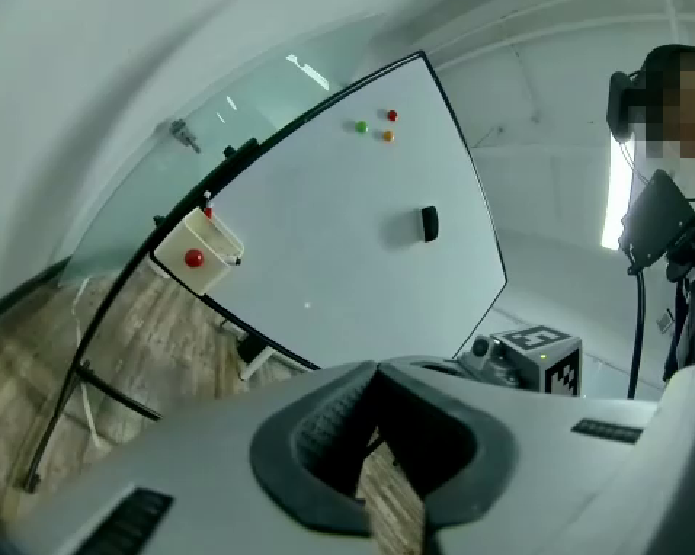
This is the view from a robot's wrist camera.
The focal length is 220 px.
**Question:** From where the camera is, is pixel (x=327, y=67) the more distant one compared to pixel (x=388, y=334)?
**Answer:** Yes.

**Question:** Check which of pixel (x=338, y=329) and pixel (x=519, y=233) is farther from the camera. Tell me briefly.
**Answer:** Pixel (x=519, y=233) is farther.

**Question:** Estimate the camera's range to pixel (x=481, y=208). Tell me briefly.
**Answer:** Approximately 73.5 centimetres.

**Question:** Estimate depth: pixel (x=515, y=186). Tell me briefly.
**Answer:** 225.0 centimetres or so.

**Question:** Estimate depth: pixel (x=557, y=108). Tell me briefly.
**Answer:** Somewhere near 113.5 centimetres.

